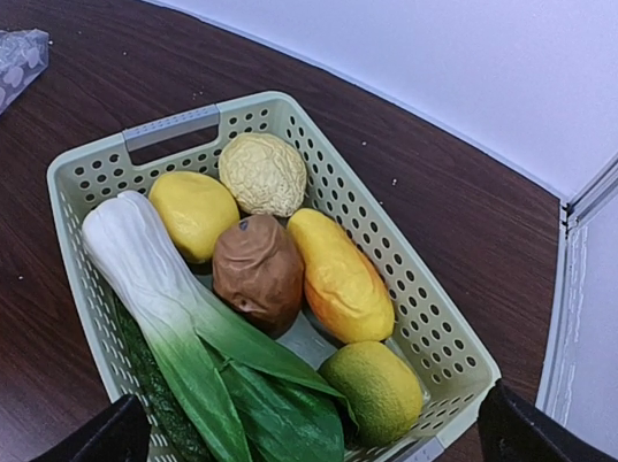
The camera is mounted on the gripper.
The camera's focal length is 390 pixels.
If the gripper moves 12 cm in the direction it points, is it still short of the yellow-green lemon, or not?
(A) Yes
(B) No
(B) No
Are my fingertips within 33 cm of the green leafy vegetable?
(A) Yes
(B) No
(A) Yes
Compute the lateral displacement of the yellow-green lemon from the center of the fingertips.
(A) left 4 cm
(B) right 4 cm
(B) right 4 cm
